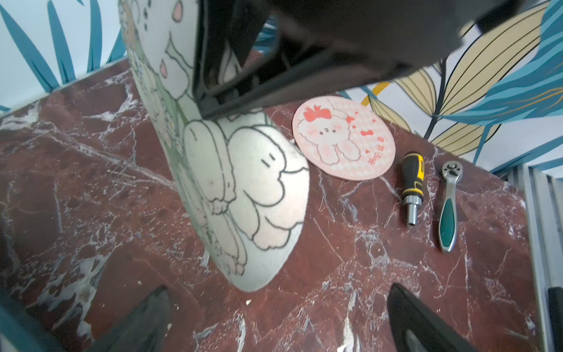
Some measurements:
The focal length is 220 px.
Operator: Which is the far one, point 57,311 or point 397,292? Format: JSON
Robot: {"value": "point 57,311"}
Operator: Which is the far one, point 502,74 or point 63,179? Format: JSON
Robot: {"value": "point 502,74"}
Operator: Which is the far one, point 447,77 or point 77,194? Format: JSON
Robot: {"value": "point 447,77"}
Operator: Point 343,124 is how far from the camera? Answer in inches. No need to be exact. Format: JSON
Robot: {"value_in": 15}
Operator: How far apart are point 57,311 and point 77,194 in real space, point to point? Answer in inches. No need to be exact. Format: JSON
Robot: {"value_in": 5}
